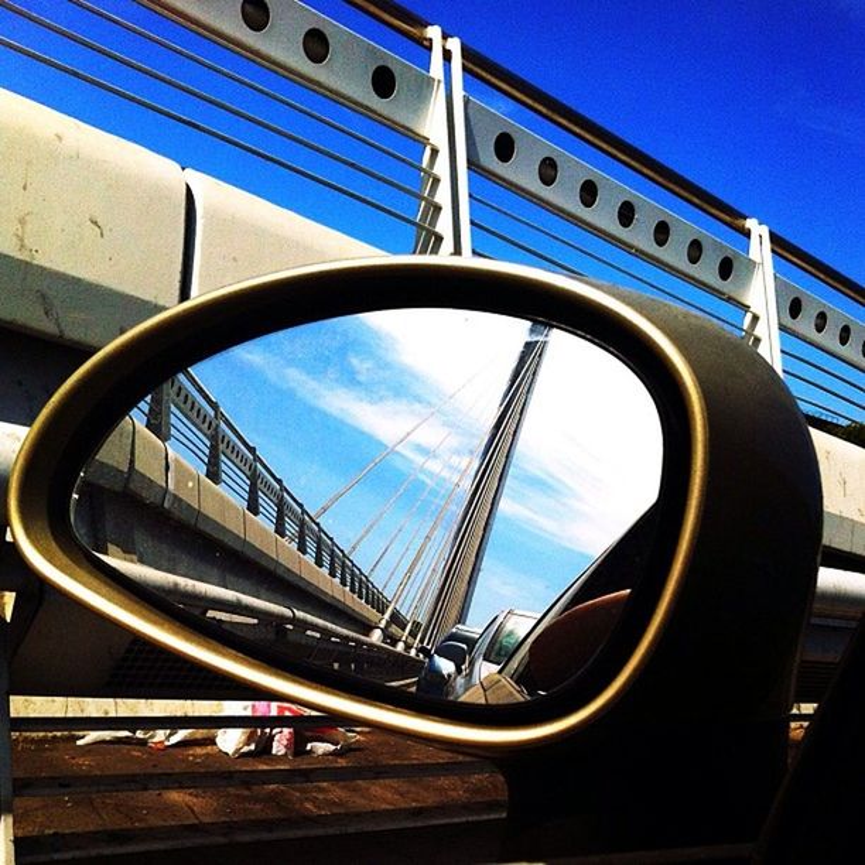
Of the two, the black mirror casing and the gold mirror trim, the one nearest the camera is the black mirror casing.
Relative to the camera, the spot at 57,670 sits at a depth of 75.3 centimetres.
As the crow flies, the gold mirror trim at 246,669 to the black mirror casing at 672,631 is 14.0 centimetres.
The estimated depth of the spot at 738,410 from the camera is 45.1 centimetres.
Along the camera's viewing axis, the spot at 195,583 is 55.4 centimetres out.
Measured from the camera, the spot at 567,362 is 48.1 centimetres away.
